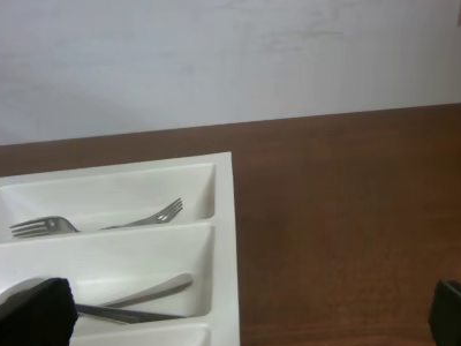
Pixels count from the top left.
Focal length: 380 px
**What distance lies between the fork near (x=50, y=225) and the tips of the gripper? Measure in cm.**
About 35.9 cm.

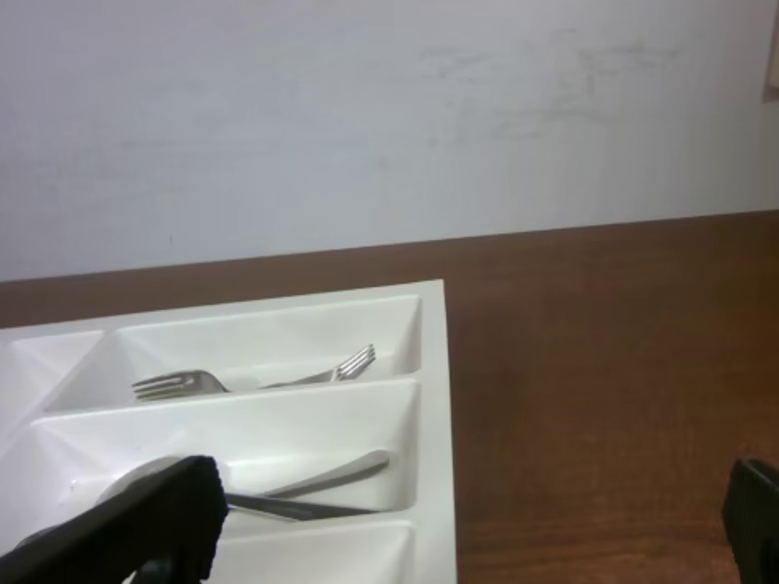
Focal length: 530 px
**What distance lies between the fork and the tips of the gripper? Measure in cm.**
About 36.5 cm.

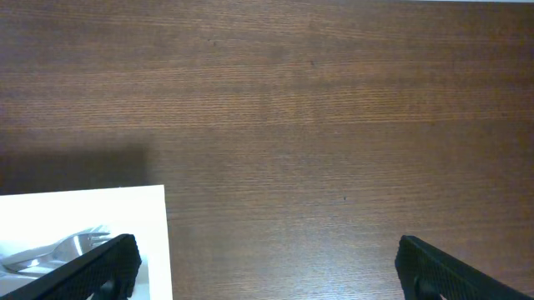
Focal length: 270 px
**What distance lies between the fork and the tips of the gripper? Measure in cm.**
About 28.1 cm.

